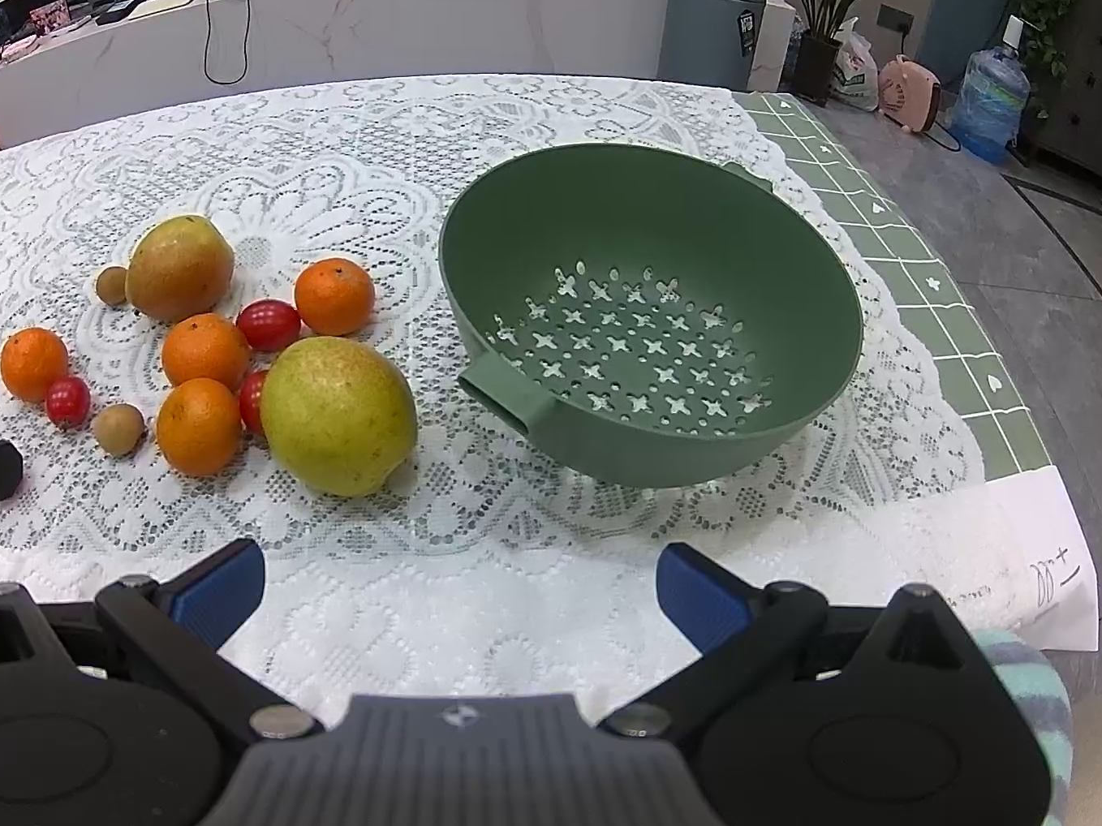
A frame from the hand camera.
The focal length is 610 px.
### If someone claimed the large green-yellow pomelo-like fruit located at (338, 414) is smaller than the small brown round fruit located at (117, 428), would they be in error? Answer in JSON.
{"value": "yes"}

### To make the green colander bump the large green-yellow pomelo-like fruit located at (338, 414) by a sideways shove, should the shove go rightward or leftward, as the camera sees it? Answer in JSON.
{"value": "leftward"}

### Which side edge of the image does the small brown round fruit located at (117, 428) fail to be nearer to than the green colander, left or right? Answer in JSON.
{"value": "right"}

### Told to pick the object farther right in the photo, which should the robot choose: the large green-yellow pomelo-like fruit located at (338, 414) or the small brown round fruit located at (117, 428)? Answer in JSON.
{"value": "the large green-yellow pomelo-like fruit"}

